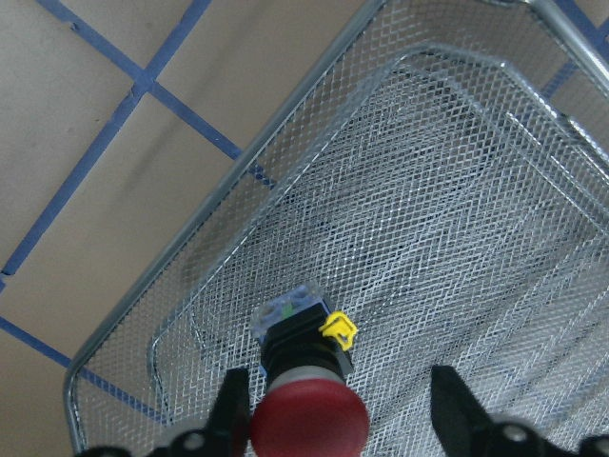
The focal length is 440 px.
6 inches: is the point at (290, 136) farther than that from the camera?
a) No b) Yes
b

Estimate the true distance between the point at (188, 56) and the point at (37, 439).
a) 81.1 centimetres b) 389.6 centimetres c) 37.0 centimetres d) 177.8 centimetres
c

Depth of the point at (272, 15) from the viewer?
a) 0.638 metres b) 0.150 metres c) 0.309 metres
c

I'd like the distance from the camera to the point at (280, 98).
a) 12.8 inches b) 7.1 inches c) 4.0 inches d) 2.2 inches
a

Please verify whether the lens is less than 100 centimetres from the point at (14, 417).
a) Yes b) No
a

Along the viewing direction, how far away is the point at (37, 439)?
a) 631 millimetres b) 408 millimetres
b

